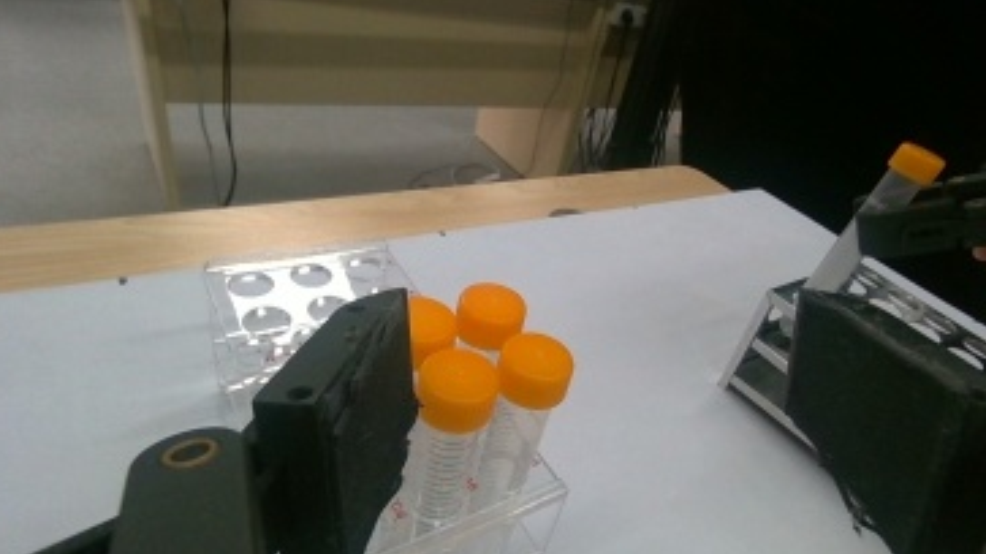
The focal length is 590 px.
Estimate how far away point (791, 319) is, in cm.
32.8
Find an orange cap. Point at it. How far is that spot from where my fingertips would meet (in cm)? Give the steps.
Where the fingertips would meet: pixel (590, 359), depth ≈ 11.4 cm
Orange cap: pixel (533, 365), depth ≈ 16.0 cm
Forward = object depth - fingertip depth = 16.0 - 11.4 = 4.6 cm
Right of the fingertips ≈ -1.1 cm
Down from the fingertips ≈ 0.5 cm
Total distance = √(forward² + right² + down²) = √(4.6² + (-1.1)² + 0.5²) = 4.8 cm
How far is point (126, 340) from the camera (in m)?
0.292
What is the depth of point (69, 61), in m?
2.203
